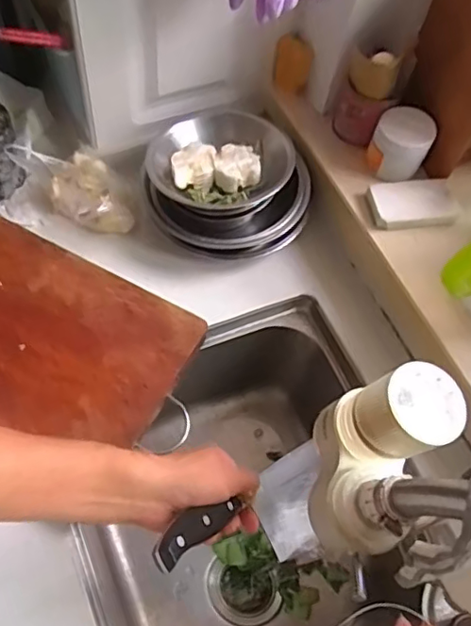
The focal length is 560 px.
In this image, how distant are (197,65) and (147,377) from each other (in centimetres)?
41.1

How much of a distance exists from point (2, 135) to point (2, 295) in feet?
0.663

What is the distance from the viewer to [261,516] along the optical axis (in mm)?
487

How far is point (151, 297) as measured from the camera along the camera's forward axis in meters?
0.694

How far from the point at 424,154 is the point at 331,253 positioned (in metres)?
0.165

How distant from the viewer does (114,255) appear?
0.749m

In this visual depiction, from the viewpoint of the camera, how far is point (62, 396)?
60.8 cm

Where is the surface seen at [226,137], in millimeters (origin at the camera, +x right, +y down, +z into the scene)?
(-21, -228, 773)

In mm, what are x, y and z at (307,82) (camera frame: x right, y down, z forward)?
(86, -299, 792)

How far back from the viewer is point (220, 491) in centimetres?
42.8

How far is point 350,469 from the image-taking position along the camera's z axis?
39.8cm

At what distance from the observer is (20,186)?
77.0 cm

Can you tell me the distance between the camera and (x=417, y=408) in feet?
1.195

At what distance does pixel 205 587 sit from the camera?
0.742 m

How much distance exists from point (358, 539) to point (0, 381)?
17.16 inches

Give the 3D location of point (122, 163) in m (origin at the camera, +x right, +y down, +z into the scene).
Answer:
(-0.169, -0.207, 0.806)

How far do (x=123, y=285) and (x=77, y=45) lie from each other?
11.27 inches
